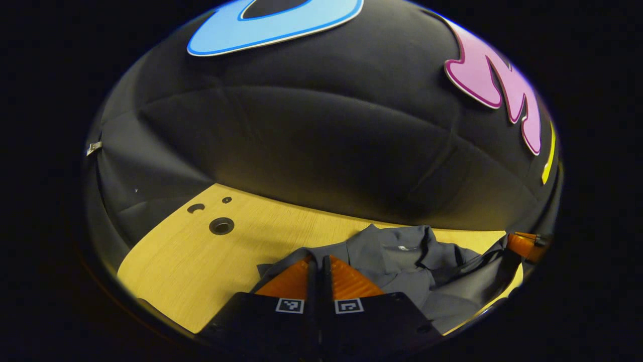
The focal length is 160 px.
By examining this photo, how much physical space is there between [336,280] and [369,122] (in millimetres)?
195

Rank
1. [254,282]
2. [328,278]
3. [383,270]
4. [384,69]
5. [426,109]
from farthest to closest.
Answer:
1. [383,270]
2. [254,282]
3. [426,109]
4. [384,69]
5. [328,278]

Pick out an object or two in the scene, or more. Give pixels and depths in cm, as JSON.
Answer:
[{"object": "wooden table", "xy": [201, 261], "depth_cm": 18.0}, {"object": "grey collared shirt", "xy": [402, 261], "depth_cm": 24.2}]

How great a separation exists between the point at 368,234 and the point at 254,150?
0.27 m

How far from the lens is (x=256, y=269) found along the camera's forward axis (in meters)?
0.20

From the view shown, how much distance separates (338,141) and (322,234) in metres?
0.20

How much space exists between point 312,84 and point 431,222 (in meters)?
0.40

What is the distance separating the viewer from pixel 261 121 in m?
0.20

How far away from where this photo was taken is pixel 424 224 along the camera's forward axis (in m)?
0.32

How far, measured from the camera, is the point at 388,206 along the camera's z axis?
0.29 metres

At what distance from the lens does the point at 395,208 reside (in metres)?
0.29

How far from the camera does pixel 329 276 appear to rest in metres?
0.11

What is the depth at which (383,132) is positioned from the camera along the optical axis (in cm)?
18.8

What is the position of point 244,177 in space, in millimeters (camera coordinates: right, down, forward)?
(-160, -16, 308)

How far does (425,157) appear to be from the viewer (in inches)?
7.72

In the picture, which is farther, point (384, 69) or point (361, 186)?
point (361, 186)

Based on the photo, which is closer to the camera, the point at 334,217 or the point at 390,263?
the point at 390,263

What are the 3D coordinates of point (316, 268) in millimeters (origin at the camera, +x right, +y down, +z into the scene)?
(-4, 83, 122)
